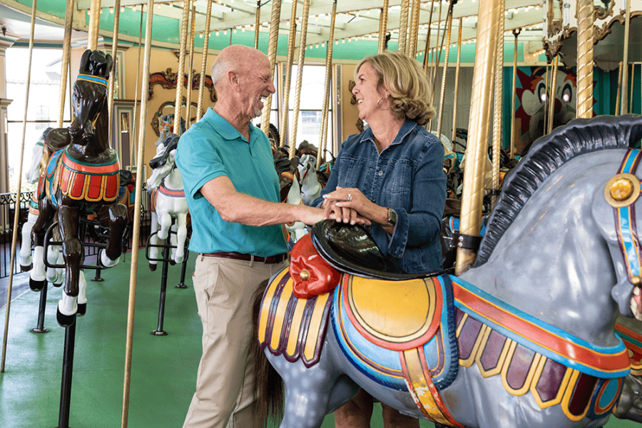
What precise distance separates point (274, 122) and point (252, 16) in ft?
13.6

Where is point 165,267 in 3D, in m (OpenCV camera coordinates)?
(-1.28, 0.44, 4.54)

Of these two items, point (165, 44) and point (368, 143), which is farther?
point (165, 44)

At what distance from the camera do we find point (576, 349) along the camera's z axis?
3.77ft

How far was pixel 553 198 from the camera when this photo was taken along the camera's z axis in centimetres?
118

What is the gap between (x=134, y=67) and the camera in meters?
10.3

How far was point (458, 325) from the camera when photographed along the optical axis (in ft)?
4.28

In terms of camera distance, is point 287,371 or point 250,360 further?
point 250,360

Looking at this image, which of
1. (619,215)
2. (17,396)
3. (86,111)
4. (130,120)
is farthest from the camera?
(130,120)

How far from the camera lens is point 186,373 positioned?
11.8 feet

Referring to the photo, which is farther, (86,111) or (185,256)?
(185,256)

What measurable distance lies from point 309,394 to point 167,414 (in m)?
1.69

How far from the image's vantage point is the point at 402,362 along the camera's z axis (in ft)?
4.46

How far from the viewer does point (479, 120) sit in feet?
4.66

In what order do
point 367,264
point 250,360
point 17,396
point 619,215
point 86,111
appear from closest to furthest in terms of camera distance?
1. point 619,215
2. point 367,264
3. point 250,360
4. point 86,111
5. point 17,396

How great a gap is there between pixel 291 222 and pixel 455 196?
3.60 meters

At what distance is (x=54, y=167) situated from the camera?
307cm

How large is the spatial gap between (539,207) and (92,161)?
7.62 ft

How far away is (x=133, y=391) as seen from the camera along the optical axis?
3.27 m

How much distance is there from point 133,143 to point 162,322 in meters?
4.98

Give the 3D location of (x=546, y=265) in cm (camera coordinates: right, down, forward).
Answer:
(48, 11, 118)

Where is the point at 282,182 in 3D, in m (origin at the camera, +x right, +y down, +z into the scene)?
(-0.29, -0.23, 4.14)

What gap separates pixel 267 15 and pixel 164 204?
234 inches
